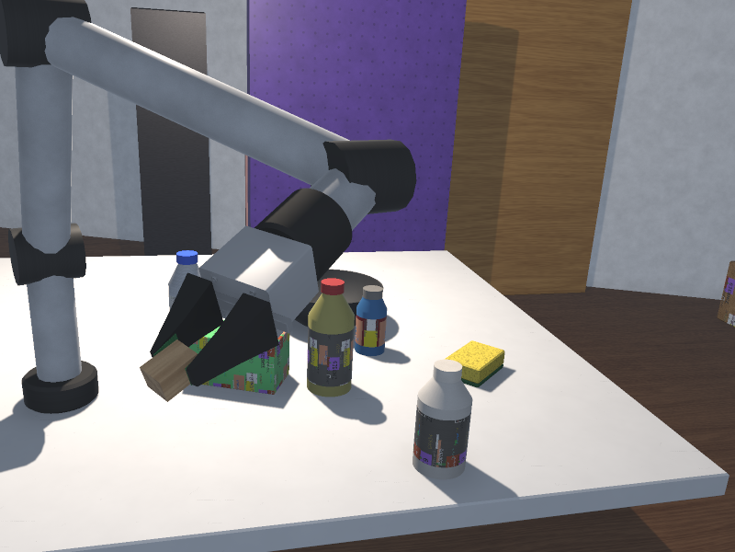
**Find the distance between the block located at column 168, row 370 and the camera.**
40.5 cm.

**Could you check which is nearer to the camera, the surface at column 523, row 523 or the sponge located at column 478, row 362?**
The sponge located at column 478, row 362.

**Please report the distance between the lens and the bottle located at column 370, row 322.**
96.4 cm.

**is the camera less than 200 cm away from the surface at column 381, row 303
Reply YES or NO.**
YES.

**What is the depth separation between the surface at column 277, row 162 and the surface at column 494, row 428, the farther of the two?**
23.1 cm.

